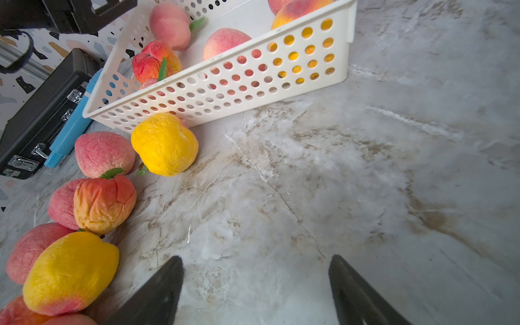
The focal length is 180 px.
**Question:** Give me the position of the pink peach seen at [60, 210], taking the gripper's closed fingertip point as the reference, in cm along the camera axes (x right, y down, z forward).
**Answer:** (-24.3, 0.6, 13.0)

